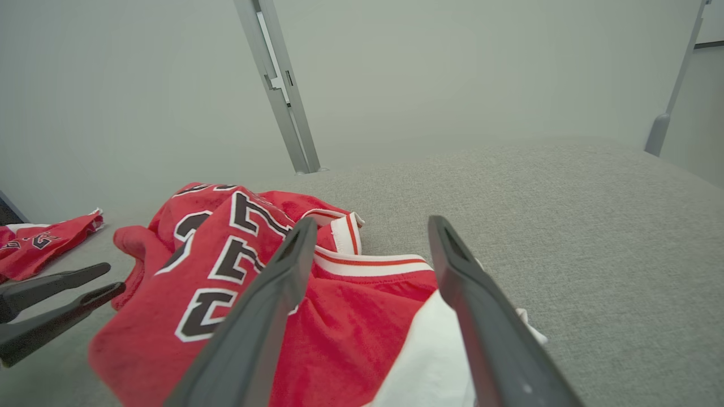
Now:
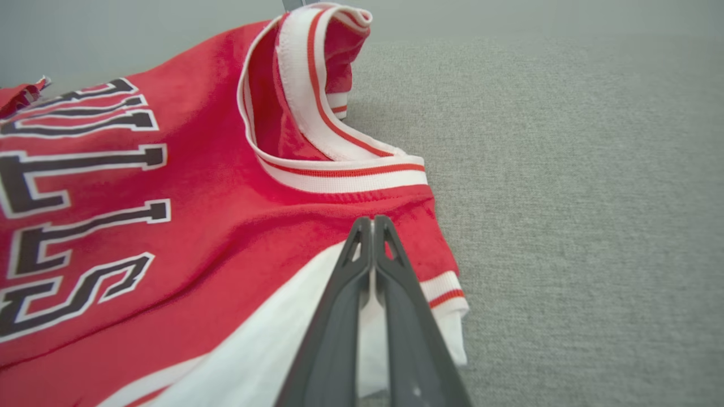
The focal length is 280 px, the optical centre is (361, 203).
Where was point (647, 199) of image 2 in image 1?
[530, 240]
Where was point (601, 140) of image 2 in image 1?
[502, 211]
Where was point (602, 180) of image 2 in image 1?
[503, 233]
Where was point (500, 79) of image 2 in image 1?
[441, 183]
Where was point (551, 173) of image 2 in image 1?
[474, 233]
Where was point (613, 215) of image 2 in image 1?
[511, 251]
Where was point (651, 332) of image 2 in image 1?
[537, 307]
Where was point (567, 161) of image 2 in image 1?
[483, 226]
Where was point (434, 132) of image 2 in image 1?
[404, 219]
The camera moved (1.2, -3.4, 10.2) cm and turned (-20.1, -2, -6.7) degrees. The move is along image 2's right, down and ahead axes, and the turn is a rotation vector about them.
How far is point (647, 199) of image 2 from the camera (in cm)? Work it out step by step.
In image 1: (530, 240)
Lens distortion: too large to triangulate
Depth: about 13.9 cm
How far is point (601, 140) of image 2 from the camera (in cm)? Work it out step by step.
In image 1: (502, 211)
Lens distortion: small
Corrected for the turn = (502, 211) rotated by (20.1, 2, 6.7) degrees = (525, 128)
Shift in x = 525 - 601 = -76 px
Pixels from centre = 525 - 361 = 164 px
Depth = (focal length * move right - pixels from centre * move ahead) / shift = (280 * 1.2 - 164 * 10.2) / (-76) = (336 - 1672.8) / (-76) = -1336.8 / (-76) = 17.6 cm
